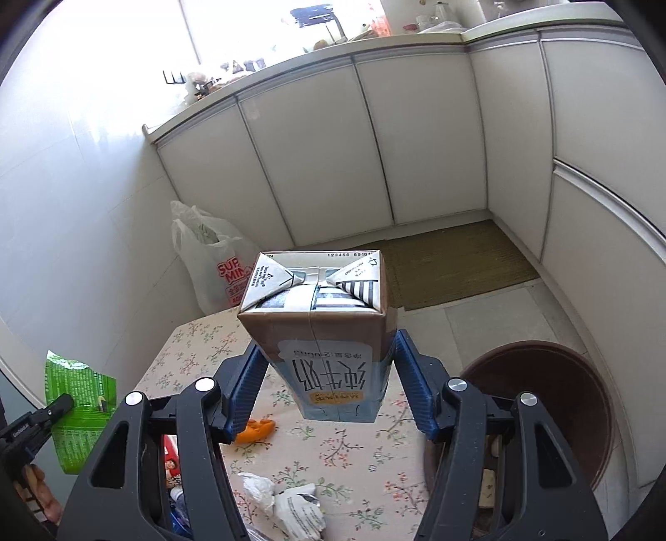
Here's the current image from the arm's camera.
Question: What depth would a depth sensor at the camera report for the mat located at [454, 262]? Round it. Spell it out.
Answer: eighty-four centimetres

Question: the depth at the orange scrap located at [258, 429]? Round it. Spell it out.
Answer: twenty-nine centimetres

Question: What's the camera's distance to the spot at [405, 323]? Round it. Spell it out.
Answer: seventy-one centimetres

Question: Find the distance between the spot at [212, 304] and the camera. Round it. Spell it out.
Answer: eighty-nine centimetres

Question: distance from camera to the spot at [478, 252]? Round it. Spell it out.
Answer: eighty-three centimetres

